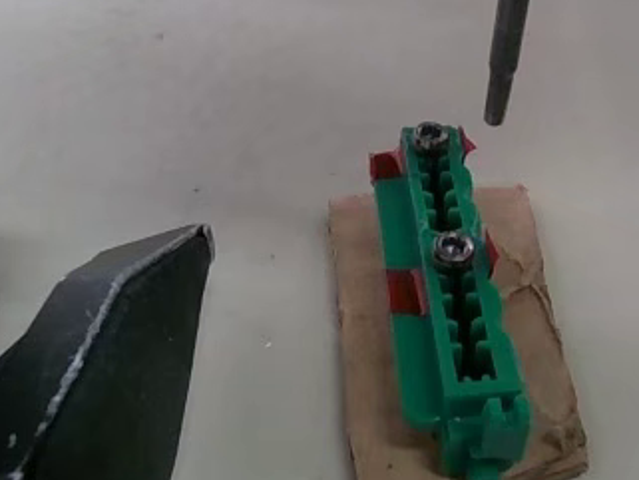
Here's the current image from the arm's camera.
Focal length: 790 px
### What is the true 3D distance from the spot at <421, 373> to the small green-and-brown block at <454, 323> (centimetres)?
Looks like 0.7 centimetres.

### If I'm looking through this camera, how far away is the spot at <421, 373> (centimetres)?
I'd estimate 9.2 centimetres.

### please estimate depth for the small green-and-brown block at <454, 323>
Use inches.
Looks like 3.5 inches.

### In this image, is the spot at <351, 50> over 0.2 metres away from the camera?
No.

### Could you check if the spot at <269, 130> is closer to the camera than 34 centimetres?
Yes.

